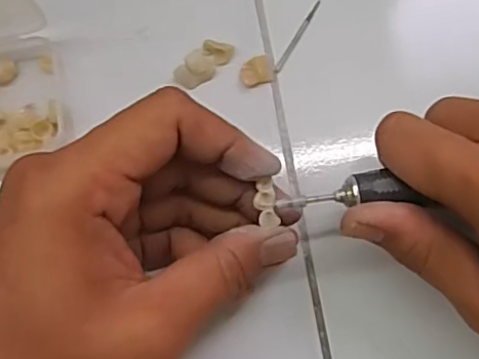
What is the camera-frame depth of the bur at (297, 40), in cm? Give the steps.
Edges: (320, 3), (275, 72)
Real size across the view ≈ 4.1 cm
Size in pixels = √((320 - 275)² + (72 - 3)²) = 82 px
Focal length ≈ 600 px
Depth = focal length × real size / size in pixels = 600 × 4.1 / 82 = 30.0 cm
